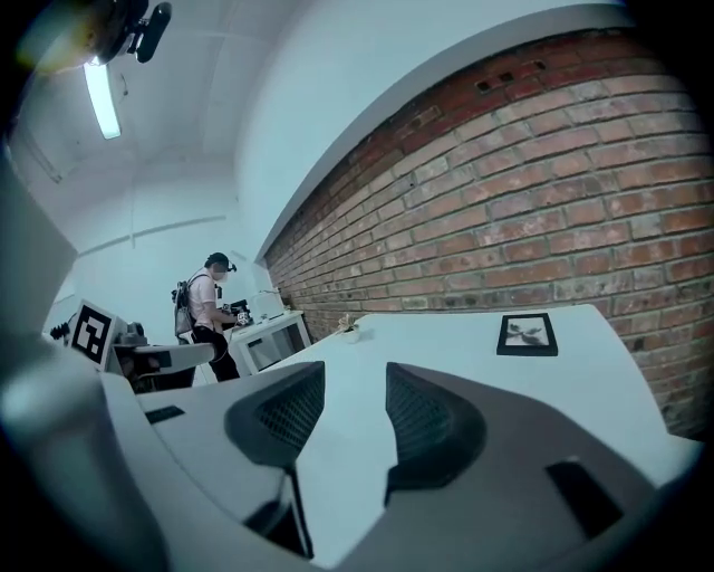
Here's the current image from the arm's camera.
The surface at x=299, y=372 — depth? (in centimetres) 8.0 cm
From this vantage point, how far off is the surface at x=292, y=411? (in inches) 2.6 in
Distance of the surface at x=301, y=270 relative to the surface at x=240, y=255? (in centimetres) 122.7 cm
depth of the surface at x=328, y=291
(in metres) 1.006 m
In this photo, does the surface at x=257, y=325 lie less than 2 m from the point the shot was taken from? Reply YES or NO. YES
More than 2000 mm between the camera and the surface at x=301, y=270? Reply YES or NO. NO
